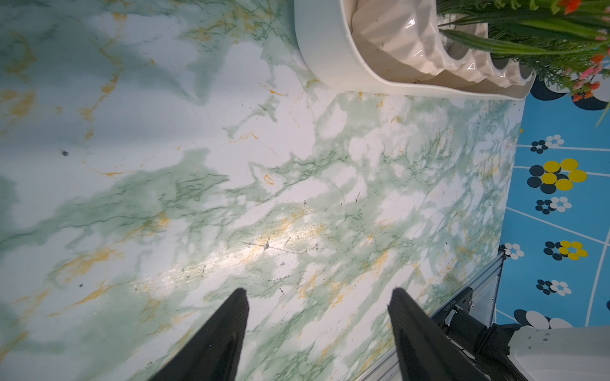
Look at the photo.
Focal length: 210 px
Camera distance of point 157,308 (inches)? 6.5 in
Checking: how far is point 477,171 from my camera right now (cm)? 44.8 cm
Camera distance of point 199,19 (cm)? 14.7 cm
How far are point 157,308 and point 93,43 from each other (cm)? 17.2 cm
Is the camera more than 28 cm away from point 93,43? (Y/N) N
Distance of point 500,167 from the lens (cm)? 51.8 cm
